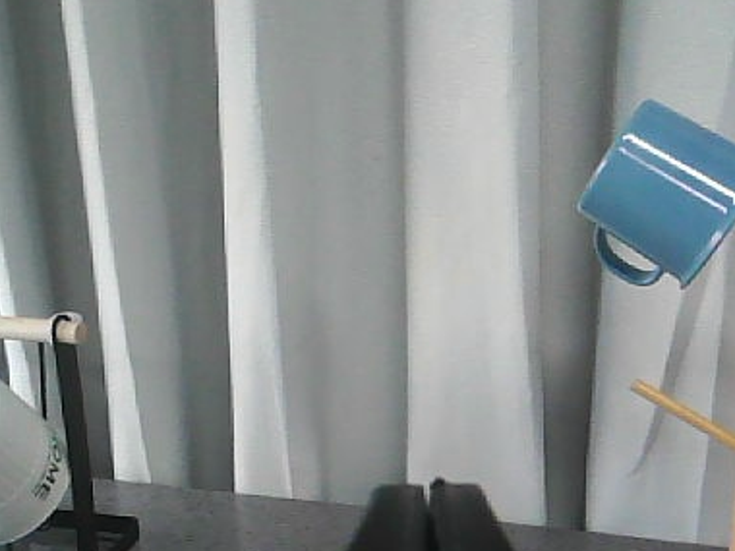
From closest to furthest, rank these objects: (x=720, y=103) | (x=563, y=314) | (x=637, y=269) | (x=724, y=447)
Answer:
(x=637, y=269) < (x=720, y=103) < (x=724, y=447) < (x=563, y=314)

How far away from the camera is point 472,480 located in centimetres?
69.2

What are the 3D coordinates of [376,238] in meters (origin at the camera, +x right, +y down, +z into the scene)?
(0.006, -0.027, 0.692)

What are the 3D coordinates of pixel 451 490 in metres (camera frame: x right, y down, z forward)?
(0.011, 0.027, 0.118)

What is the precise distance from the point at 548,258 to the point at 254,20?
24.9 cm

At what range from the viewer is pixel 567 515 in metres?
0.693

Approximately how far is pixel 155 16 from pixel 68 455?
0.304m

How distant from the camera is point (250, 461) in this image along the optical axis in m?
0.740

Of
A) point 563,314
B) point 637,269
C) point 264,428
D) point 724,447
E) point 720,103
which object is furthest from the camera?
point 264,428

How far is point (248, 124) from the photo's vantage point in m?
0.646

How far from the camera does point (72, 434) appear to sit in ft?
1.958

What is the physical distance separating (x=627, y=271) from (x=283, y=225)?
0.851ft

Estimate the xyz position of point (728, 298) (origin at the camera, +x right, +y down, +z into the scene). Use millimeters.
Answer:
(228, 15, 593)

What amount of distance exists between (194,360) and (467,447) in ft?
0.746

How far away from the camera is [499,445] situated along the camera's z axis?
2.212 feet

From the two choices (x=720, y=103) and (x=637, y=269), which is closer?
(x=637, y=269)

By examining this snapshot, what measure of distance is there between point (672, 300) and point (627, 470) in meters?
0.131

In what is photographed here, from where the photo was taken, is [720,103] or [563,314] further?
[563,314]

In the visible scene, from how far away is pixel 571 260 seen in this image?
65.7 cm

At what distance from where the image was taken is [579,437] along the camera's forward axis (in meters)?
0.682

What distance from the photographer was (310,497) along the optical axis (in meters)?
0.738

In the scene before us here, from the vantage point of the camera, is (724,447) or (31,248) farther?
(31,248)

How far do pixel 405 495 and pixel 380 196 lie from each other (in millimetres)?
571
